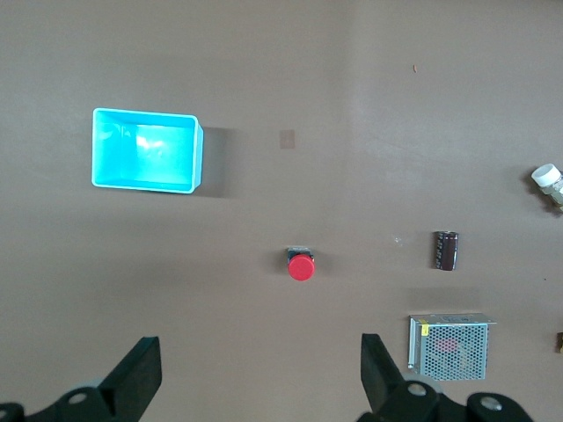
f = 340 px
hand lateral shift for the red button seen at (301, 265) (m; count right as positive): 0.03
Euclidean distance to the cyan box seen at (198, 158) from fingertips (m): 0.39
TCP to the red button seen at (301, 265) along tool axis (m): 0.33
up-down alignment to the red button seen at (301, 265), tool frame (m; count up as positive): -0.04
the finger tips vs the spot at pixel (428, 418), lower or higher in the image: higher
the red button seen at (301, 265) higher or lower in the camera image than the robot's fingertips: higher
